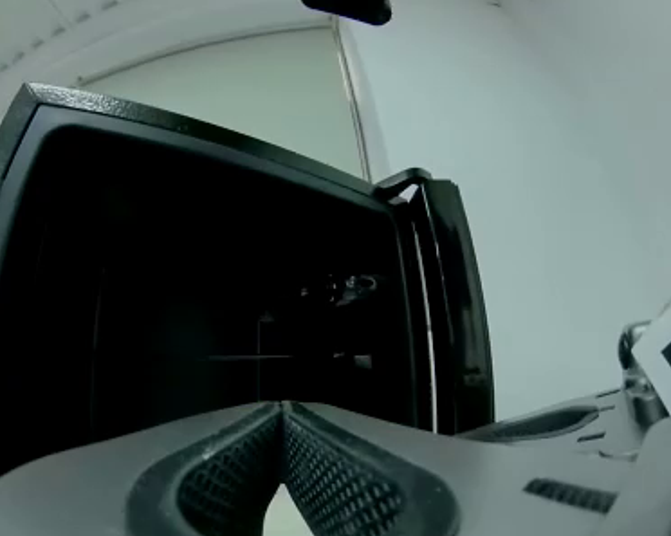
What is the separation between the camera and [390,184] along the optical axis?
29.8cm

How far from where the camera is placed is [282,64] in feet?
4.196

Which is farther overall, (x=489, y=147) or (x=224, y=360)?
(x=489, y=147)

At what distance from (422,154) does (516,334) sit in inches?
24.95

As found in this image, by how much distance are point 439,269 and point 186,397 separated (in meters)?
0.405

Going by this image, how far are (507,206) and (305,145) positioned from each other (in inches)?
32.53

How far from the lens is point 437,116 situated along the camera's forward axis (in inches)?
36.44

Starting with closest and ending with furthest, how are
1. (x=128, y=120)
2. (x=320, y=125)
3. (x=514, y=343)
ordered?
(x=128, y=120)
(x=514, y=343)
(x=320, y=125)

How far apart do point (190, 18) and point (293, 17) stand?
63.8cm

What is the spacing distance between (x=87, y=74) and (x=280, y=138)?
5.528ft

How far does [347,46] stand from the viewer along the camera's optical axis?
120.3cm

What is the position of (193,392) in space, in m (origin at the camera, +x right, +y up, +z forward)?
(-0.221, -0.205, 0.377)

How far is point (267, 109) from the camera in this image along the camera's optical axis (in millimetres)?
1191

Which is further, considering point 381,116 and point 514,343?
point 381,116

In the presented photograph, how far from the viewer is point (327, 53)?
4.317 feet

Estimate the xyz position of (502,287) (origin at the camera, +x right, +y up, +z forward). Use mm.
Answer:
(504, -59, 788)

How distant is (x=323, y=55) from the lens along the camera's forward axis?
1310 millimetres

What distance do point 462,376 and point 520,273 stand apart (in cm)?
74.5

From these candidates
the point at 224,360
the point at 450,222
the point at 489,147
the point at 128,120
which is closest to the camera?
the point at 128,120

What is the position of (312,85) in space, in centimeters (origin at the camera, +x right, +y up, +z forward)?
(-8.3, 92.8, 123.9)

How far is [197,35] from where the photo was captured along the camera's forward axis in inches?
49.64

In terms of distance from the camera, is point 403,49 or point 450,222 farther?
point 403,49

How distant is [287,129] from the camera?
1161 millimetres
